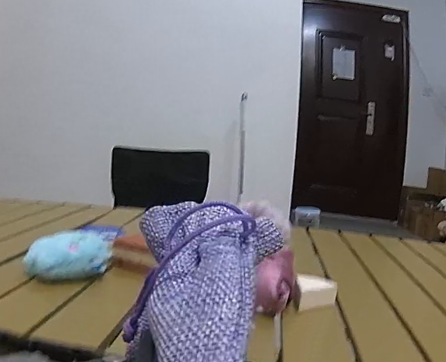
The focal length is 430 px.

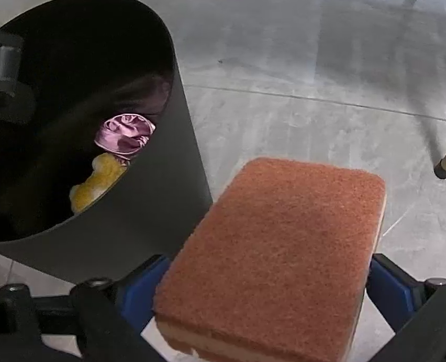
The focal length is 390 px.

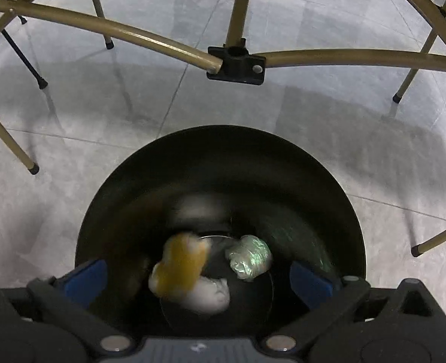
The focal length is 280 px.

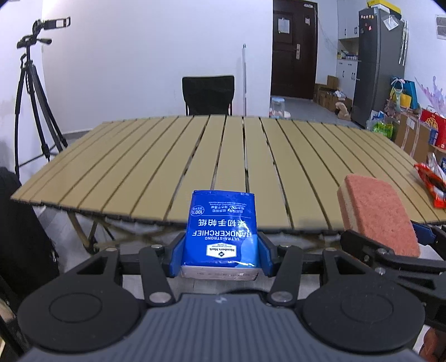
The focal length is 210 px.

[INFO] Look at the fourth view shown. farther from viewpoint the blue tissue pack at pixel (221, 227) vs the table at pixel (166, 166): table
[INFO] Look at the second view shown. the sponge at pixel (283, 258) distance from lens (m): 0.12
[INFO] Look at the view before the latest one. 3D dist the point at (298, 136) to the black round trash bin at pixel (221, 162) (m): 0.36
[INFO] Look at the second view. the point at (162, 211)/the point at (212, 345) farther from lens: point at (162, 211)
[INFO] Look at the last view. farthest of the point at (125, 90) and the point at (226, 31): point at (125, 90)
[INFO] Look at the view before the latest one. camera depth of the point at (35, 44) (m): 0.74
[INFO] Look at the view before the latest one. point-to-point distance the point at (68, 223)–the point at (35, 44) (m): 0.72
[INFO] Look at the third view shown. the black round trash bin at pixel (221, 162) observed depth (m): 0.26
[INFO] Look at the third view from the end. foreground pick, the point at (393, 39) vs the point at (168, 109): point at (168, 109)
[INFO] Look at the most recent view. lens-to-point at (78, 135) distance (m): 2.06
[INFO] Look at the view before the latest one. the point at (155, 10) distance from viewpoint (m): 0.80
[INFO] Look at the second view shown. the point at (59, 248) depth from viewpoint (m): 0.22
